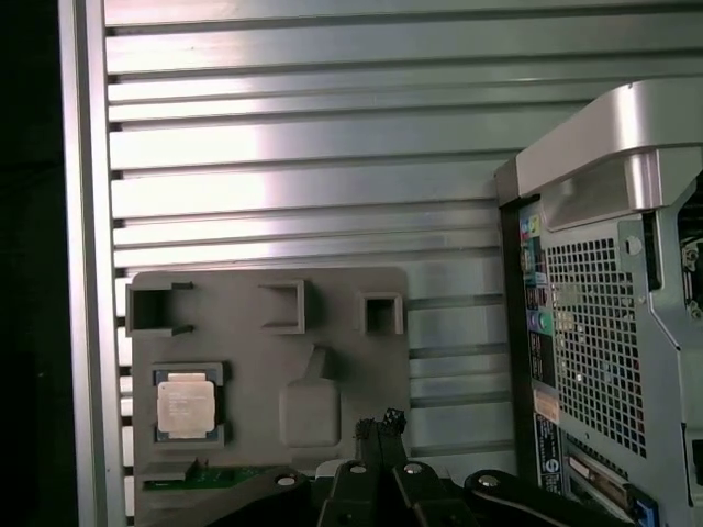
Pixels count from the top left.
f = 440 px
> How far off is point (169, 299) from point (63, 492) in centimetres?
118.4 cm
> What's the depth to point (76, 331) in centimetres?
34.8 cm
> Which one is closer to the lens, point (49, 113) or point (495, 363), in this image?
Point (495, 363)
